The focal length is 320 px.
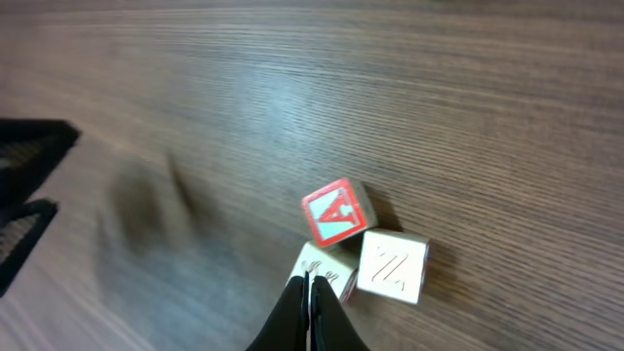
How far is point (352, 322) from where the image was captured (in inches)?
7.49

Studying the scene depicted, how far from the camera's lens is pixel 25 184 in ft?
0.55

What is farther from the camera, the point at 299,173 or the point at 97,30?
the point at 97,30

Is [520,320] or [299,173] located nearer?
[520,320]

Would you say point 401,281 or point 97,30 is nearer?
point 401,281

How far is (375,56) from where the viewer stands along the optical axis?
20.0 cm

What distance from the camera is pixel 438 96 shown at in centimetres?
18.2

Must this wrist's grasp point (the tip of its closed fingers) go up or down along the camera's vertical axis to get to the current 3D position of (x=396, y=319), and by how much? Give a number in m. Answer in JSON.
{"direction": "down", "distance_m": 0.048}

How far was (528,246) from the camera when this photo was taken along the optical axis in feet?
0.52

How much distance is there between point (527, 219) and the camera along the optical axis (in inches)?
6.25

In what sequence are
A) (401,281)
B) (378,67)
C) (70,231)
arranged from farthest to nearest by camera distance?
(70,231)
(378,67)
(401,281)

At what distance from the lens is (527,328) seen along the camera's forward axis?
0.15 m

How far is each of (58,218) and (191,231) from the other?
0.599 feet

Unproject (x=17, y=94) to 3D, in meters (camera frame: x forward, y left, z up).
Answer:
(0.382, 0.355, 0.098)

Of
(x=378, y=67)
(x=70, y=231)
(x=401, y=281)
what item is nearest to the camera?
(x=401, y=281)

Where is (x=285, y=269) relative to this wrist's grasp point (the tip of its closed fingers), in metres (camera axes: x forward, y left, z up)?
(0.117, 0.016, -0.029)

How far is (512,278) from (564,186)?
52 millimetres

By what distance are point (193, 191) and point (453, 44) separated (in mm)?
209

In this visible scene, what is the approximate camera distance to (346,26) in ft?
0.69

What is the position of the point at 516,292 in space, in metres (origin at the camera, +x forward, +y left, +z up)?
(0.158, -0.105, -0.060)

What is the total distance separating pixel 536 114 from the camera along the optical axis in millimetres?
162

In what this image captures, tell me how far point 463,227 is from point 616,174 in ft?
0.23

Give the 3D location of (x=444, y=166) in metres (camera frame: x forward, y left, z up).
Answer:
(0.177, -0.076, 0.005)

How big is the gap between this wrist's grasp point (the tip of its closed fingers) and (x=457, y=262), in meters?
0.11

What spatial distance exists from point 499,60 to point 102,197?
13.18 inches

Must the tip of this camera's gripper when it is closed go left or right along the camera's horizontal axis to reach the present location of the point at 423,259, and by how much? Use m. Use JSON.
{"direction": "right", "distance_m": 0.055}

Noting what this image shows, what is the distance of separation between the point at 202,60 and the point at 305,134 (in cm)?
11.8
